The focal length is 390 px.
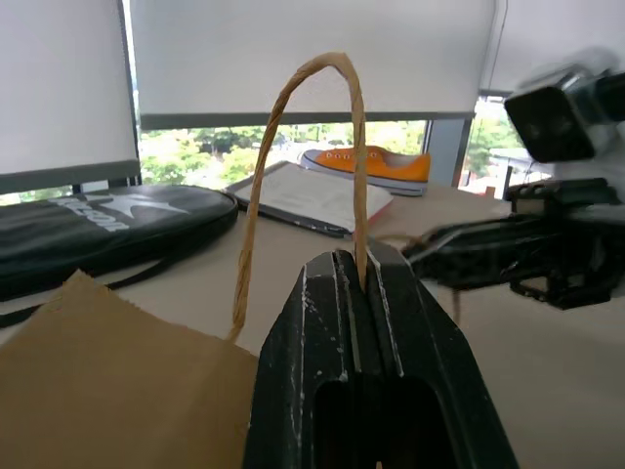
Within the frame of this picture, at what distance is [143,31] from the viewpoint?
657 millimetres

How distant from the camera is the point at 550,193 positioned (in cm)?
17.3

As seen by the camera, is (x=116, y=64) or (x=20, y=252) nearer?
(x=20, y=252)

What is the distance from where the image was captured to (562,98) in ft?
0.551

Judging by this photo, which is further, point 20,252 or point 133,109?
point 133,109

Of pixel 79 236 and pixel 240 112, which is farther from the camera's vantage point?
pixel 240 112

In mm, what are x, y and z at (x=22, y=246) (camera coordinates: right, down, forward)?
(-294, 8, 391)

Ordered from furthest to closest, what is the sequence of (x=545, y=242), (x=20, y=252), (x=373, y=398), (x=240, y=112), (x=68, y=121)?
(x=240, y=112), (x=68, y=121), (x=20, y=252), (x=545, y=242), (x=373, y=398)

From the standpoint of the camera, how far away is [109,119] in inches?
25.62

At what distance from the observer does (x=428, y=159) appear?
2.456 feet

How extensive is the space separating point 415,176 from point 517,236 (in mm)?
607

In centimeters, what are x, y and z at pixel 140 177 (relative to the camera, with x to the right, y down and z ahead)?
(-34.2, -12.2, 77.2)

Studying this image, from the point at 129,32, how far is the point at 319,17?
17.29 inches

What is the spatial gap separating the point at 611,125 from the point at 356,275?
6.29 inches

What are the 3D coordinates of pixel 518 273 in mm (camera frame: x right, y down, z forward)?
(91, 15, 169)

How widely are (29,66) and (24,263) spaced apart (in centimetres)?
34.7

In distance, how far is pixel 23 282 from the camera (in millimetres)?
372

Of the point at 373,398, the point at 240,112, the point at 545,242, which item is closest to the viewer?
the point at 373,398

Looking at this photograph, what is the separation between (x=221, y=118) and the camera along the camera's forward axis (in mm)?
819

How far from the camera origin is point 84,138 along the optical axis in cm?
63.4

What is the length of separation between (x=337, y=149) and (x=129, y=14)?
0.443 metres

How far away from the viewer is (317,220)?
0.550m

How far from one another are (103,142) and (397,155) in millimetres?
553
